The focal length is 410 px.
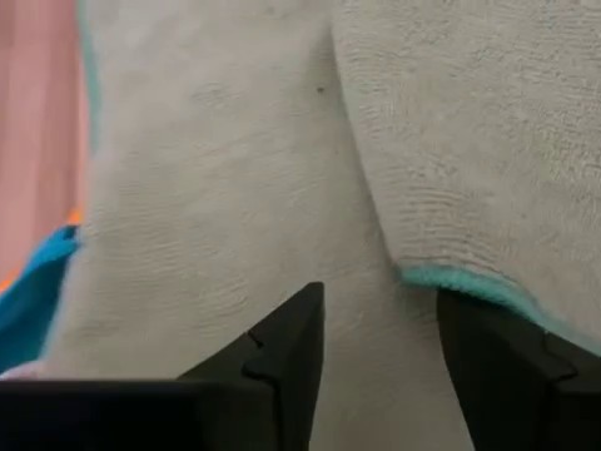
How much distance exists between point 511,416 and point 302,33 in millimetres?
158

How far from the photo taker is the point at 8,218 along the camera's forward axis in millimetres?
207

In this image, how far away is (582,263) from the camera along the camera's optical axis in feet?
0.35

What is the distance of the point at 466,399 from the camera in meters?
0.08

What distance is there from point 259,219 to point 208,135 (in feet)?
0.15

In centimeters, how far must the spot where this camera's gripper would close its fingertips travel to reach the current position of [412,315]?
2.1

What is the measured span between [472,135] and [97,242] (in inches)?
5.73

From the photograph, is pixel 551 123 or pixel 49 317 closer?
pixel 551 123

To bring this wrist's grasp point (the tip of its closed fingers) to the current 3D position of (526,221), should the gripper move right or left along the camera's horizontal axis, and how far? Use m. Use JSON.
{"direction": "right", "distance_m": 0.045}

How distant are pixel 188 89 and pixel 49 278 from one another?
9.6 cm

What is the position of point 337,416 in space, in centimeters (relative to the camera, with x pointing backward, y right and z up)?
(-12.2, 1.1, -5.8)

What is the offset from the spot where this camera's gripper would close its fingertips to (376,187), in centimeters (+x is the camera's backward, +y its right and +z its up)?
(-1.8, 0.2, 3.1)

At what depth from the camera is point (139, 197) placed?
0.558 feet

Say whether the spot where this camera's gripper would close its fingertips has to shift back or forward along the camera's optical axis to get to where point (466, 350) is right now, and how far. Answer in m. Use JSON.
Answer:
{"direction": "back", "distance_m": 0.025}

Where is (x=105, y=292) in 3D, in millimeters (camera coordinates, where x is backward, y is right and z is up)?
(-159, -73, -25)

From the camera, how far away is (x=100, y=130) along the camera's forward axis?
193 millimetres

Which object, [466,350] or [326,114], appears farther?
[326,114]

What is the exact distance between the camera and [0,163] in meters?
0.22

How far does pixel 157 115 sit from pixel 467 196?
0.449ft

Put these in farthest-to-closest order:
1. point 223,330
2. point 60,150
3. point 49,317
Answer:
point 60,150, point 49,317, point 223,330

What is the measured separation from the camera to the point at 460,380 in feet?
0.29

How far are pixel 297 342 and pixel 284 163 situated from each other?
0.309 feet

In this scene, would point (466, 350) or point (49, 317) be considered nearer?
point (466, 350)

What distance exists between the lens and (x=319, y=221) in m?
0.14

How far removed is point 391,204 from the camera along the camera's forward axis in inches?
4.74

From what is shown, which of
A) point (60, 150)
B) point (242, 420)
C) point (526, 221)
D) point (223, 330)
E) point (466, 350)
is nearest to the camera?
point (242, 420)

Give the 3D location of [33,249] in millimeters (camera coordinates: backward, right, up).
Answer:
(-195, -120, -11)
